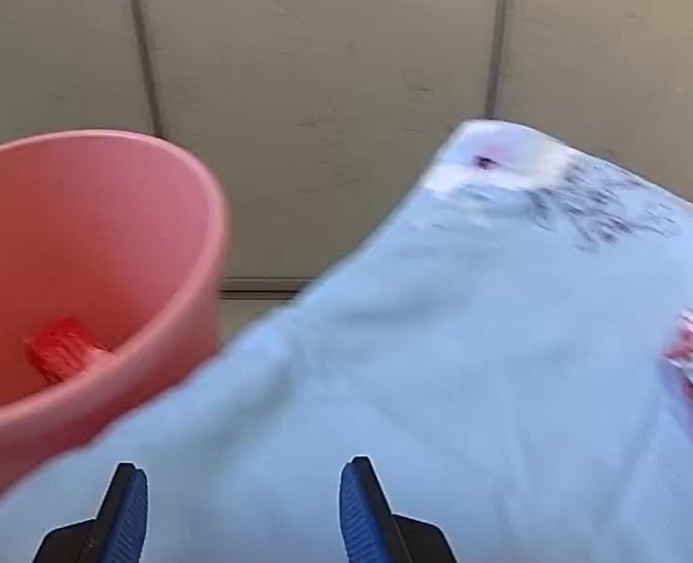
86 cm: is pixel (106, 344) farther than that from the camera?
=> No.
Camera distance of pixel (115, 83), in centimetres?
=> 62.5 cm.
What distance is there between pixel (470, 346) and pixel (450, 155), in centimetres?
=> 14.4 cm.
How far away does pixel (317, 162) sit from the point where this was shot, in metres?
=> 0.720 m.
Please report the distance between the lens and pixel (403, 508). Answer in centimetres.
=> 17.8 cm.
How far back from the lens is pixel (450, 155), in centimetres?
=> 33.3 cm.
